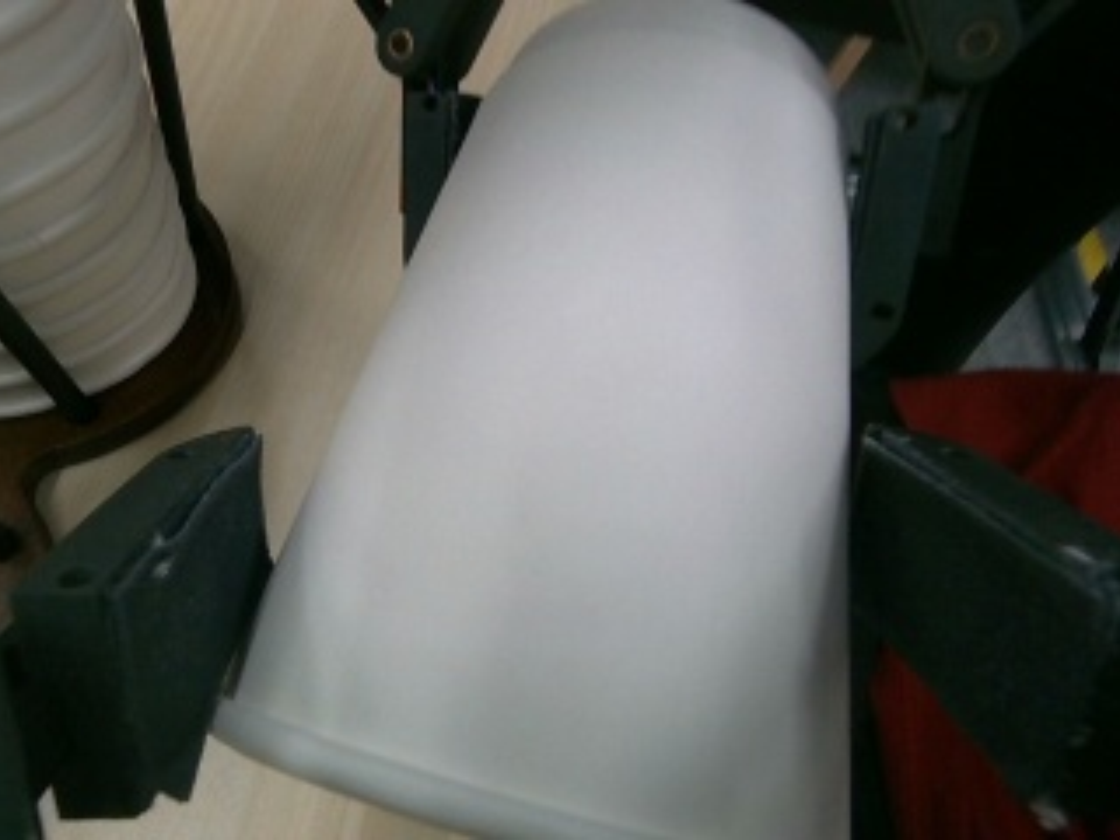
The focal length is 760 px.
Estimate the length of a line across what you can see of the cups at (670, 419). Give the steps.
Physical size ≈ 5.5 cm
Endpoints: (344, 419), (848, 419)
Apparent size = 848 - 344 = 504 px
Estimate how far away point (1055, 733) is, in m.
0.06
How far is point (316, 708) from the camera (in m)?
0.07
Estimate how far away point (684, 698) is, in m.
0.06
